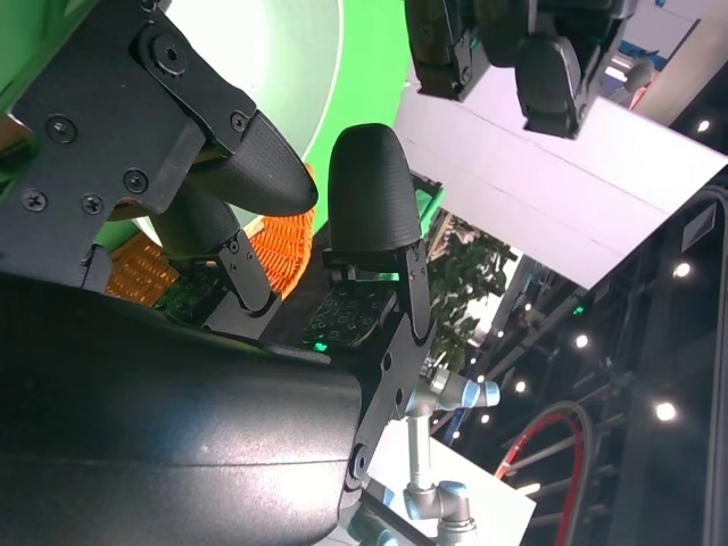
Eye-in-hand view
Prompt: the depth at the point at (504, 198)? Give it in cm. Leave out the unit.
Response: 258.5

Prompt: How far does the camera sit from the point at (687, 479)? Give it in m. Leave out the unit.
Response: 2.778

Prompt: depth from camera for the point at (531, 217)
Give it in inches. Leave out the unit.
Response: 101.8

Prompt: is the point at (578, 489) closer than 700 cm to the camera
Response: Yep.

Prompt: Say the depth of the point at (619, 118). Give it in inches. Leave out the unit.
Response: 79.2

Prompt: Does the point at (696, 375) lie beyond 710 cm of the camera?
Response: Nope.

